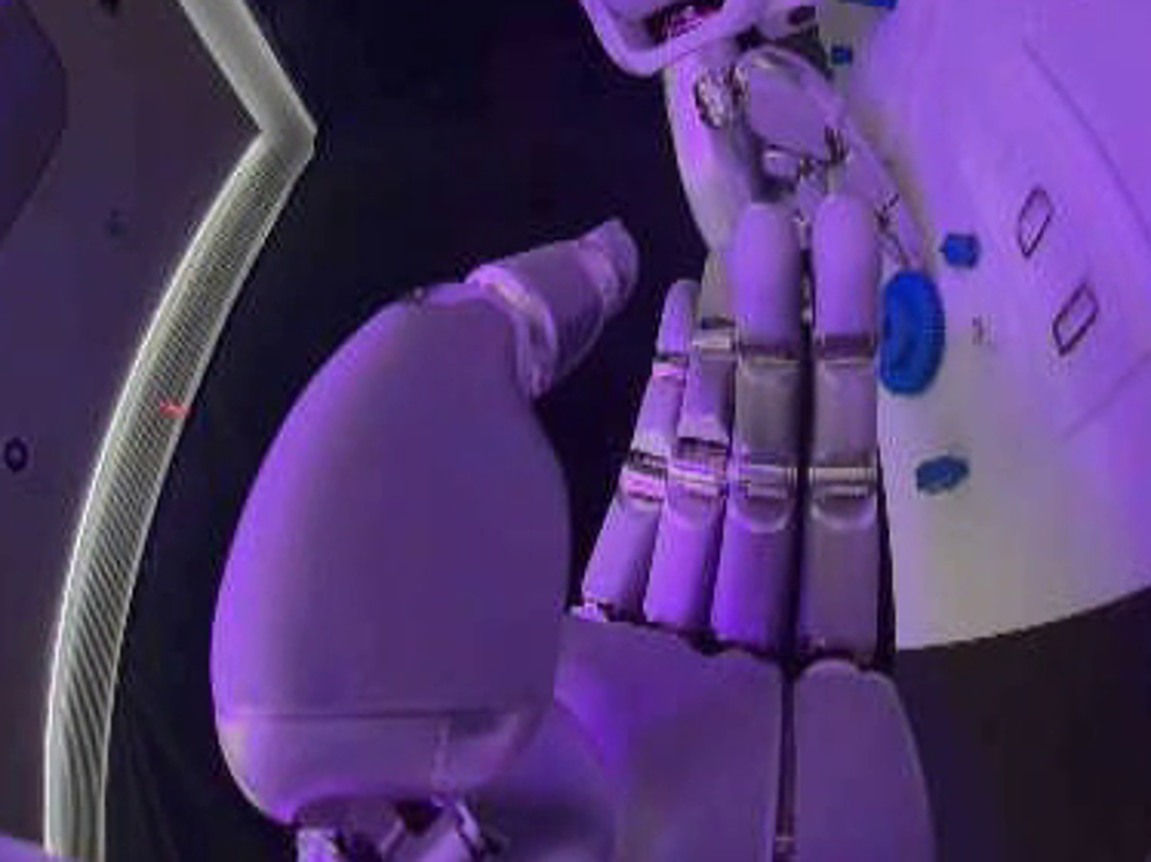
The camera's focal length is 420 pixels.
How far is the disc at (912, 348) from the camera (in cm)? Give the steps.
Physical size ~ 5.9 cm
Opposite edges: (912, 272), (912, 395)
Size in pixels = 395 - 272 = 123 px
Distance = focal length * physical size / size in pixels = 420 * 5.9 / 123 = 20.1 cm
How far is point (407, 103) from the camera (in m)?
1.181
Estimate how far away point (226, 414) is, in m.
0.976
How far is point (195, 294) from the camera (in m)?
1.005
